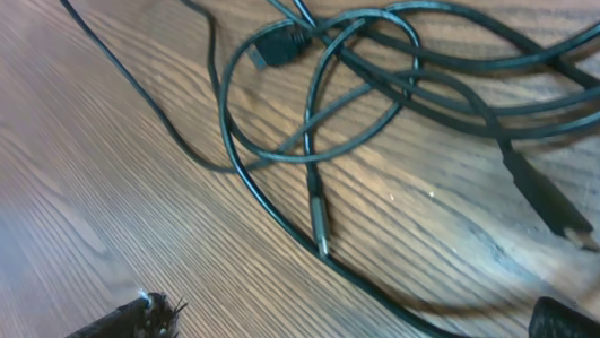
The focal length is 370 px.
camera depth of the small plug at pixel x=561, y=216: 5.4 inches.
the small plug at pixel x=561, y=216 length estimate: 1.9 inches.
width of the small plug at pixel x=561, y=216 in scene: 0.5 inches.
